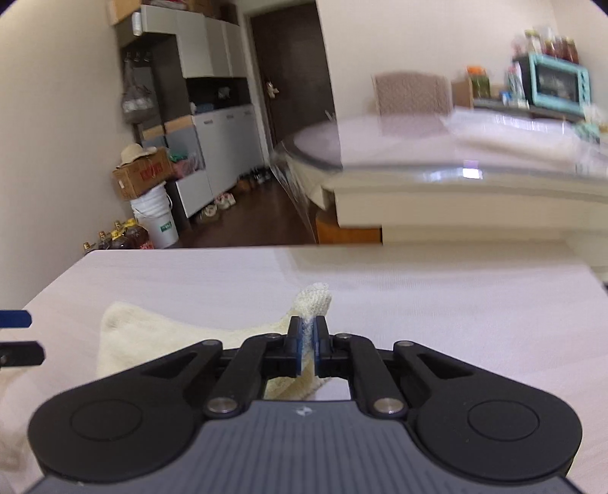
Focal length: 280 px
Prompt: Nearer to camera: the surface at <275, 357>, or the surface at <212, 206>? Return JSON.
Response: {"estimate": "surface at <275, 357>"}

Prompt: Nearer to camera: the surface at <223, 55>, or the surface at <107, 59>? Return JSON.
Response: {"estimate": "surface at <107, 59>"}

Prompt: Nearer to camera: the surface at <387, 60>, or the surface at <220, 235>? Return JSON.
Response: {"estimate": "surface at <387, 60>"}

